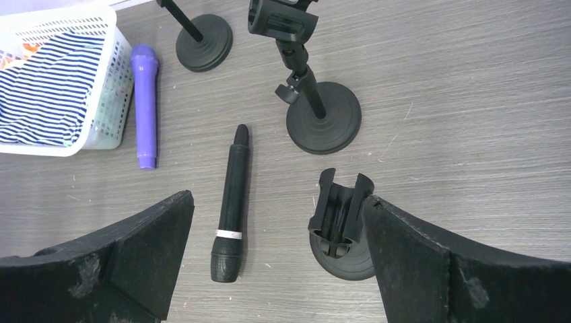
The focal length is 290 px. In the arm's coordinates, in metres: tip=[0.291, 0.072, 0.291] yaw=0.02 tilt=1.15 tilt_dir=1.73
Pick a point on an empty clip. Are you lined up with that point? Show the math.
Empty clip: at (340, 214)
Going straight down, the gripper lands at: (338, 226)
Gap right in the picture ≈ 0.024 m
Gap up in the picture ≈ -0.001 m
Picture right, in the arm's axes = (cos(yaw), sin(yaw)) = (cos(0.02), sin(0.02)) = (1.000, 0.020)
Picture up, in the arm's axes = (-sin(yaw), cos(yaw)) = (-0.020, 1.000)
Move = gap right × picture right + gap up × picture up = 0.024 × (1.000, 0.020) + (-0.001) × (-0.020, 1.000) = (0.024, -0.001) m
Target = tip + move = (0.291, 0.072) + (0.024, -0.001) = (0.315, 0.071) m
Length of the move = √(0.024² + (-0.001)²) = 0.024 m
Lined up (within 0.02 m)? 0.024 ≥ 0.02, so no
